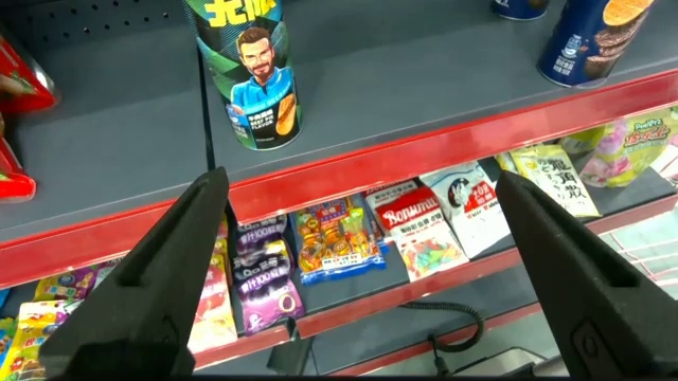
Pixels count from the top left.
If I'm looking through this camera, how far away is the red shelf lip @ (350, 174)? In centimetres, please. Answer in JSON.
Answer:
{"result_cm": 30.9}
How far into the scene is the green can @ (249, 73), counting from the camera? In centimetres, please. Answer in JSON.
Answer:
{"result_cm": 24.7}
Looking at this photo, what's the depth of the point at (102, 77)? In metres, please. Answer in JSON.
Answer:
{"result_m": 0.392}
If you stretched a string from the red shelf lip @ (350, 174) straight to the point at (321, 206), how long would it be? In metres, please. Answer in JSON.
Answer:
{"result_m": 0.401}
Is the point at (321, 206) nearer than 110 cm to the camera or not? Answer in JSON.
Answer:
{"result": true}
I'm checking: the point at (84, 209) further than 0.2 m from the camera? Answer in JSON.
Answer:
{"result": true}
